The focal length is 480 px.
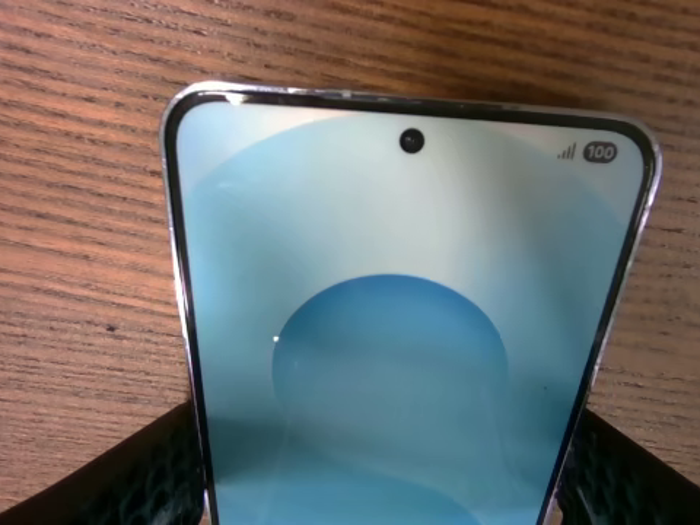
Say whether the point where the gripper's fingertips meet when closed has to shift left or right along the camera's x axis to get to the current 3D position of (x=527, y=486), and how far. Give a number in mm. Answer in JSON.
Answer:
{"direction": "right", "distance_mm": 29}

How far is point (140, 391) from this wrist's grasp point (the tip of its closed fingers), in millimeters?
48

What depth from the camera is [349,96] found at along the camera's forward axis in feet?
0.222

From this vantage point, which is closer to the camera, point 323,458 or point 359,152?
point 359,152

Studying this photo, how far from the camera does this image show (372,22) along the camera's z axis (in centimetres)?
6.6

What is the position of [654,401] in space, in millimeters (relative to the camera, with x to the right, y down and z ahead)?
(61, 28, 90)

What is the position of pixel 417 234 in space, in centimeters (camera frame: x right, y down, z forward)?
(1.0, -0.4, 7.2)

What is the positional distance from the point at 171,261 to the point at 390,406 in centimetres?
4.6

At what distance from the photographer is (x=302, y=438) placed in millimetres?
88

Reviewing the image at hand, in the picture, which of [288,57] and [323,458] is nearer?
[288,57]

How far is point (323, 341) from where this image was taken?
0.263ft

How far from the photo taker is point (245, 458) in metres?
0.091

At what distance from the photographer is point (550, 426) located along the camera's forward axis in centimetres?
8.5

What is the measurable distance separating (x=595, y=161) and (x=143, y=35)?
68mm

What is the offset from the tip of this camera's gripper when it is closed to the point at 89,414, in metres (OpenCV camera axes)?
(-0.059, -0.003, 0.005)

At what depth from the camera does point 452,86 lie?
0.069m

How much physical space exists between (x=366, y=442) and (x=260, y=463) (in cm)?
2.1

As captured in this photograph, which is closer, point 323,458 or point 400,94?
point 400,94

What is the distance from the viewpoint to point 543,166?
2.66 inches

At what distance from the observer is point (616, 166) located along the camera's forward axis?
0.224 feet

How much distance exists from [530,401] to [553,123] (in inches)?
1.90

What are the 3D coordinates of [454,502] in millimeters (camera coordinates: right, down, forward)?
(21, 48, 93)

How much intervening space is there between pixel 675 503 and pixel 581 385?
26 millimetres
